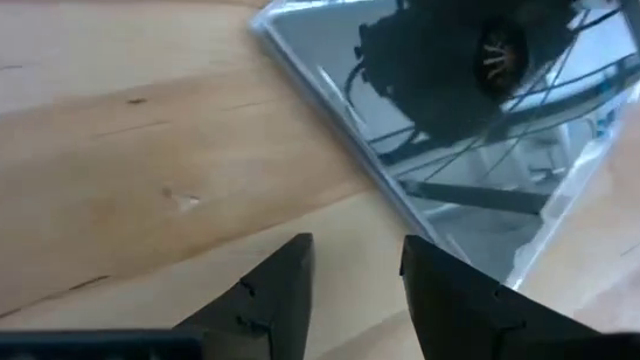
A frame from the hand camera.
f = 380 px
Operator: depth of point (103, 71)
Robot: It's 8.7 cm away.
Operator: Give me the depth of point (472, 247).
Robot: Close to 13.8 cm.
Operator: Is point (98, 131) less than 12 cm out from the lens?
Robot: Yes
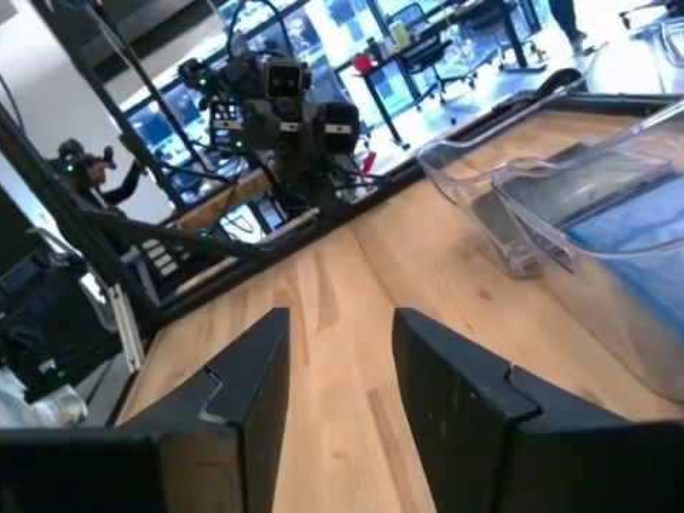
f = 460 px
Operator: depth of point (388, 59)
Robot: It's 361.8 cm away.
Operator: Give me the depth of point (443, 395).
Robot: Close to 8.1 cm.
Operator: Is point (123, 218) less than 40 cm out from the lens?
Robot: No
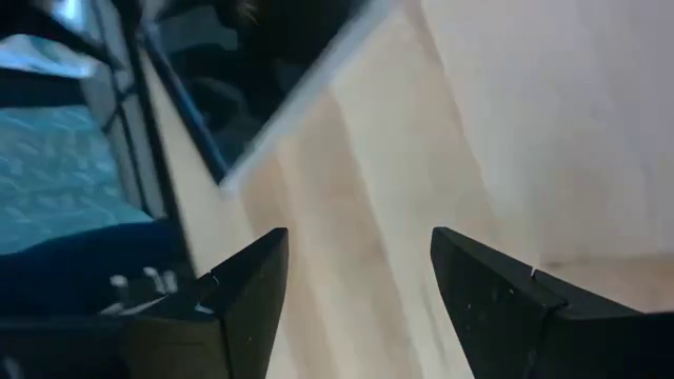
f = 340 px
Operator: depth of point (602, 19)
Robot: It's 10.0 cm away.
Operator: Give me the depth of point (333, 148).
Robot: Close to 15.7 cm.
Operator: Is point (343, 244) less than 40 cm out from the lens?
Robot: Yes
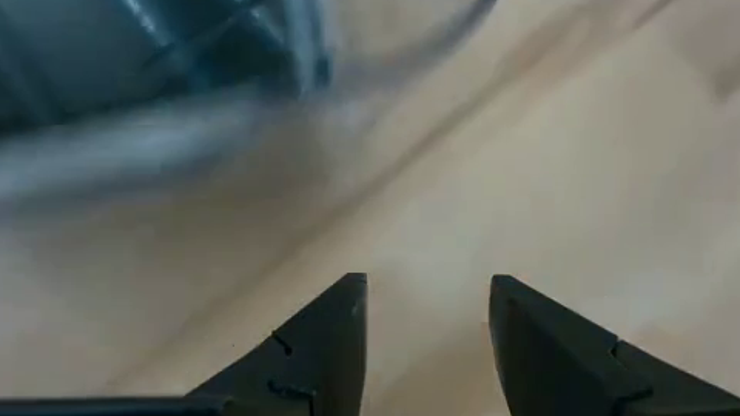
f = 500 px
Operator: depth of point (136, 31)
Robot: It's 18.0 cm away.
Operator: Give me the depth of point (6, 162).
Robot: Close to 17.1 cm.
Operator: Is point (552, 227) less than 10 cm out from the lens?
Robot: No
